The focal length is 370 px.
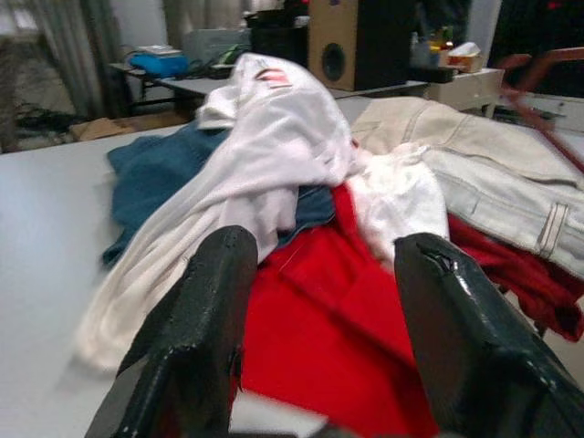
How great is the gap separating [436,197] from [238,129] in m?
0.192

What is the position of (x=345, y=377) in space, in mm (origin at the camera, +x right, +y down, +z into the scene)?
(30, 94, 224)

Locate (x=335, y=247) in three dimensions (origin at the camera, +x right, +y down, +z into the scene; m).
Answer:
(0.033, 0.022, 0.307)

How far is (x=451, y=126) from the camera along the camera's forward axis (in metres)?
0.484

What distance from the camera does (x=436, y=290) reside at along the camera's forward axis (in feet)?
0.244

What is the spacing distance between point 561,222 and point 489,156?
0.413 feet

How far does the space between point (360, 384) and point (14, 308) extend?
26.4cm

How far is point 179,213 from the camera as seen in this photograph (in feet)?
0.966

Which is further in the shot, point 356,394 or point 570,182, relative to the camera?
point 570,182

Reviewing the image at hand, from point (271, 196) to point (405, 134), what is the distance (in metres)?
0.276

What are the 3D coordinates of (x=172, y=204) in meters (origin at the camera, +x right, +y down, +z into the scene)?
(-0.098, -0.013, 0.296)

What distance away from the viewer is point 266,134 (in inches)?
12.51

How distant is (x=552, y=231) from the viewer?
1.049 ft

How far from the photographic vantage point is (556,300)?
319 millimetres

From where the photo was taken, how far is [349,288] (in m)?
0.273

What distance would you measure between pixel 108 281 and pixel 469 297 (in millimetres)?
269

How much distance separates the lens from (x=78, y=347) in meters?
0.250

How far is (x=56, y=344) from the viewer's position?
0.252 metres

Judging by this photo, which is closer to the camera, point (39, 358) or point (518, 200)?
point (39, 358)

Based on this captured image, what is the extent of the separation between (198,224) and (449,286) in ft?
0.774
